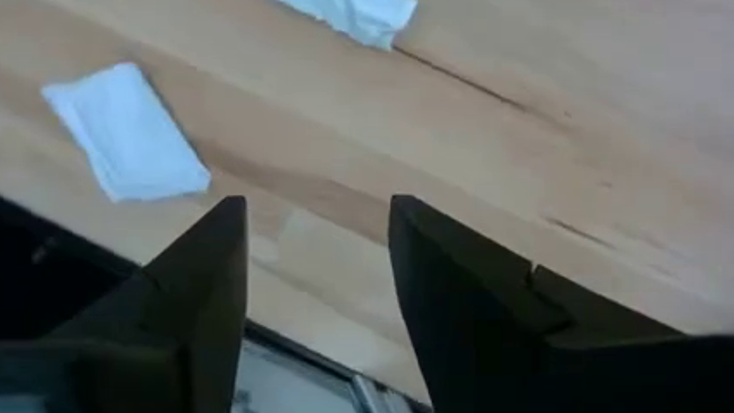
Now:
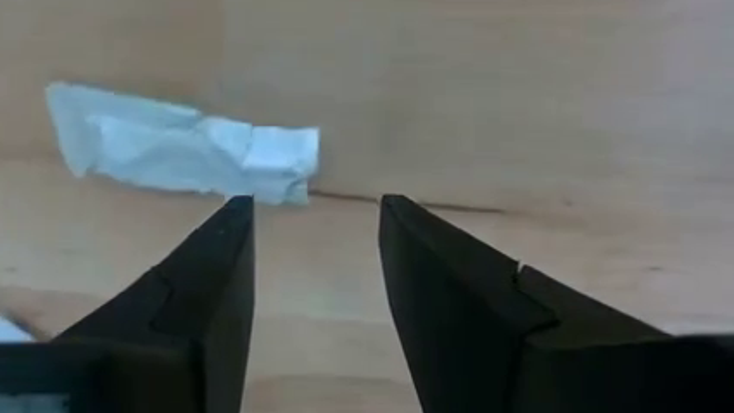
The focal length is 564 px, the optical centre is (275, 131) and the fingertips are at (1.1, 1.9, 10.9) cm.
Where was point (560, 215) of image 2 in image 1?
[558, 120]
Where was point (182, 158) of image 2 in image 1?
out of view
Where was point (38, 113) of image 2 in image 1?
out of view
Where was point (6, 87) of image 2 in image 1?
out of view
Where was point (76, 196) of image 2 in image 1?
out of view
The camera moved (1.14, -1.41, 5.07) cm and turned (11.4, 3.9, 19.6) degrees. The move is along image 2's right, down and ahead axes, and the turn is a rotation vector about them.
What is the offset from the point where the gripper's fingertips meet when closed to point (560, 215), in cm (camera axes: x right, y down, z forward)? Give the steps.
Match in image 1: (558, 120)
Lens distortion: small
Without the rotation = (558, 120) rotated by (-11.4, -3.9, -19.6) degrees = (511, 144)
Disparity in y = 144 − 215 = -71 px
Pixels from centre = 144 − 131 = 13 px
Depth = (focal length × move down − pixels from centre × move ahead) / disparity = (564 × (-1.41) − 13 × 5.07) / (-71) = (-795.24 − 65.91) / (-71) = -861.15 / (-71) = 12.1 cm
Right of the camera = (x − centre x) × depth / focal length = (560 − 275) × 12.1 / 564 = 6.1 cm
Down from the camera = (y − centre y) × depth / focal length = (215 − 131) × 12.1 / 564 = 1.8 cm
Offset = (right, down, depth) − fingertips = (6.1, 1.8, 12.1) − (1.1, 1.9, 10.9) = (5.0, -0.1, 1.2) cm
Between the fingers? no
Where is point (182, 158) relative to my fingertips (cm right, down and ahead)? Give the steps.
Match in image 1: out of view, so can't triangulate
Depth ≈ 12.2 cm
Right of the camera = (x − centre x) × depth / focal length = (182 − 275) × 12.2 / 564 = -2.0 cm
Down from the camera = (y − centre y) × depth / focal length = (158 − 131) × 12.2 / 564 = 0.6 cm
Offset = (right, down, depth) − fingertips = (-2.0, 0.6, 12.2) − (1.1, 1.9, 10.9) = (-3.1, -1.3, 1.3) cm
Between the fingers? no
